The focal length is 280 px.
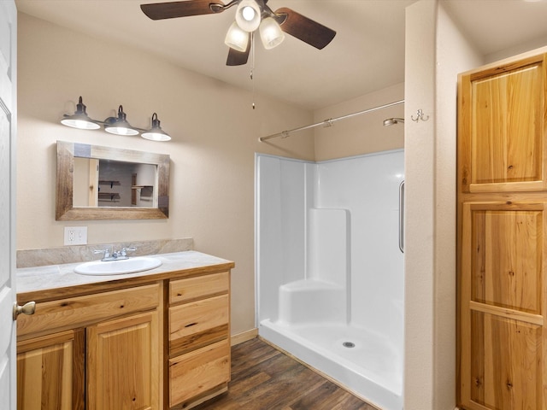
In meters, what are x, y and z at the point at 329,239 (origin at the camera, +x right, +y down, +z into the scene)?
(0.61, 0.38, 3.08)

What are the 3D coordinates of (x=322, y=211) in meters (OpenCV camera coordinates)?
(0.55, 0.07, 3.16)

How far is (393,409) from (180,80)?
2.77 metres

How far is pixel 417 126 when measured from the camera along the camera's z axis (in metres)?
1.46

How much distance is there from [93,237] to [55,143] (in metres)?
0.62

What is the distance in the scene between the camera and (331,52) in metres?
2.05

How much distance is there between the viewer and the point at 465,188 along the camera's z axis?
1.58 meters

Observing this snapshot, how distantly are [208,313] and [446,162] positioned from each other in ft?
5.42

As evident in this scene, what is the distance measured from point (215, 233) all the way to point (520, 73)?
225 cm

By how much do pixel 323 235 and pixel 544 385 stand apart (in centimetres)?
201

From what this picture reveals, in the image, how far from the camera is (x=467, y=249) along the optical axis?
156 centimetres

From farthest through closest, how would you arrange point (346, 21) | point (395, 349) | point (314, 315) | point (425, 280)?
point (314, 315), point (395, 349), point (346, 21), point (425, 280)

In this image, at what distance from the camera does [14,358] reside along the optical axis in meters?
0.96

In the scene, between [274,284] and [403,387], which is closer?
[403,387]

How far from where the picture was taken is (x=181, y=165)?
7.41ft

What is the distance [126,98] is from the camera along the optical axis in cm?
200

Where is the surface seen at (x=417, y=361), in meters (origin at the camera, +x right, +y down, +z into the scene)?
(0.74, 0.81, 1.45)

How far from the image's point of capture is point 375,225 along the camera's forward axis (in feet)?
9.02

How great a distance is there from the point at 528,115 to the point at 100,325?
2.38m

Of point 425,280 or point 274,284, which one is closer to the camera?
point 425,280

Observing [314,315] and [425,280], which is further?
[314,315]

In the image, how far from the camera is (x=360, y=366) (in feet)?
6.61

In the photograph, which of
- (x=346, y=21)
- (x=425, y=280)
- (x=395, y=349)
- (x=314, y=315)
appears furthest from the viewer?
(x=314, y=315)
